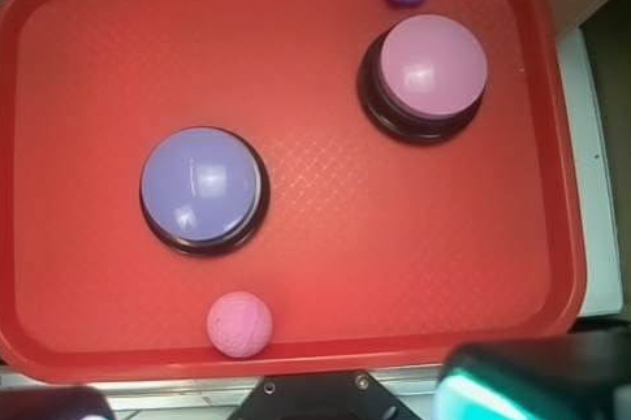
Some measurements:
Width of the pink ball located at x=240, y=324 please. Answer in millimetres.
39 millimetres.
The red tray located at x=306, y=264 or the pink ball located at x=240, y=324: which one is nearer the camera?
The pink ball.
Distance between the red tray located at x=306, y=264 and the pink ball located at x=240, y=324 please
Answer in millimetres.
66 millimetres.
